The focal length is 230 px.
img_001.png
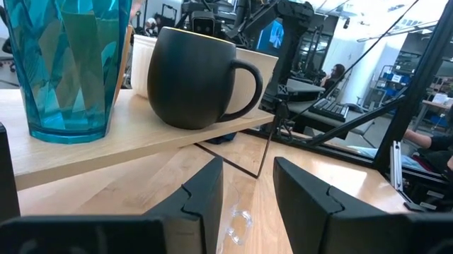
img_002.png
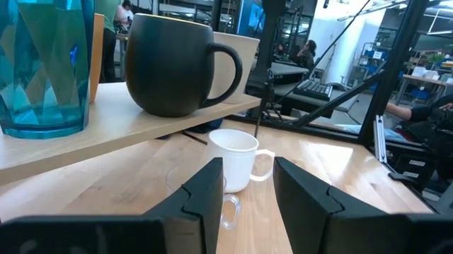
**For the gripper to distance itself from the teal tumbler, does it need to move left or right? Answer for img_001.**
right

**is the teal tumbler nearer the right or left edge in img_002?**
left

